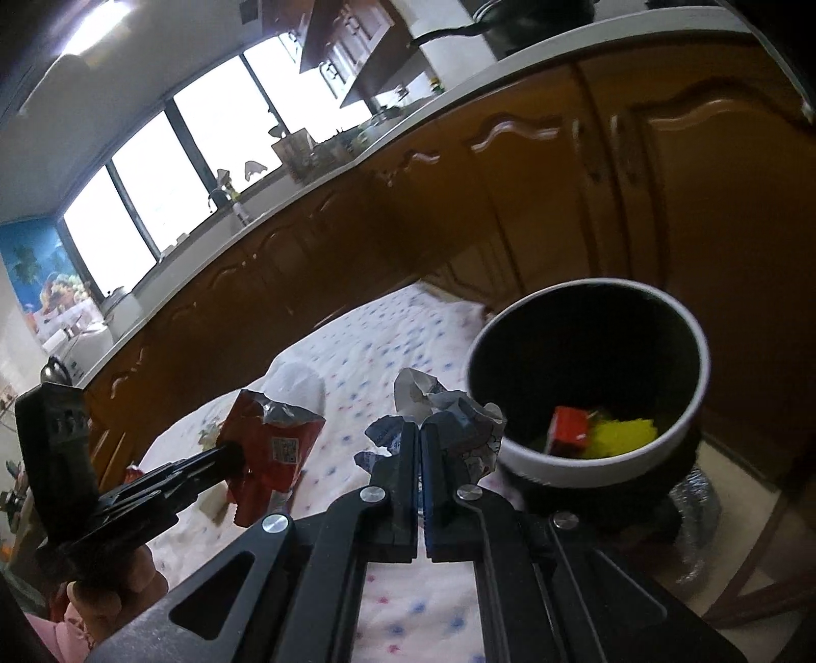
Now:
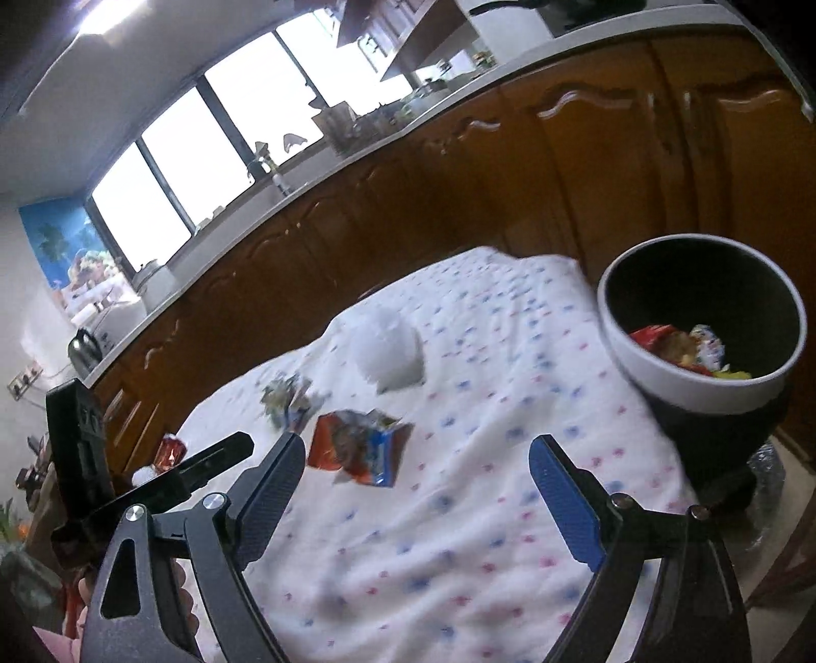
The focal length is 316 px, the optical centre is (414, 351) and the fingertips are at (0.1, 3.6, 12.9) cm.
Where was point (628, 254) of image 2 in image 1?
[513, 309]
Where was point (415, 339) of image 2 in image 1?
[319, 392]
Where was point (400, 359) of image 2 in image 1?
[301, 412]
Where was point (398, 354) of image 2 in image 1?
[299, 408]
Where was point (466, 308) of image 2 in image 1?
[366, 361]
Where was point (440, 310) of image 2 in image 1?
[346, 362]
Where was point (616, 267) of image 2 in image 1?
[496, 325]
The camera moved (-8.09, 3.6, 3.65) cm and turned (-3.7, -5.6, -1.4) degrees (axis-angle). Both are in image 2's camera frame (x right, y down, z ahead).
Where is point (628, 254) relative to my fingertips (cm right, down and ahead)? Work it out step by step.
Match in image 1: (513, 309)
Lens distortion: too large to triangulate
Depth ≈ 24.0 cm
Right of the camera ≈ 20.5 cm
Down from the camera ≈ -9.3 cm
Offset = (right, down, depth) − fingertips = (20.5, -9.3, 24.0) − (0.1, 3.6, 12.9) = (20.4, -12.9, 11.1) cm
Would closing now pinch that exact spot? no
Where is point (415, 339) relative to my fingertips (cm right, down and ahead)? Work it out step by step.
Match in image 1: (319, 392)
Lens distortion: too large to triangulate
Depth ≈ 34.2 cm
Right of the camera = (x − centre x) × depth / focal length = (415 − 414) × 34.2 / 316 = 0.1 cm
Down from the camera = (y − centre y) × depth / focal length = (339 − 351) × 34.2 / 316 = -1.3 cm
Offset = (right, down, depth) − fingertips = (0.1, -1.3, 34.2) − (0.1, 3.6, 12.9) = (0.0, -4.9, 21.3) cm
Would closing now pinch that exact spot? no
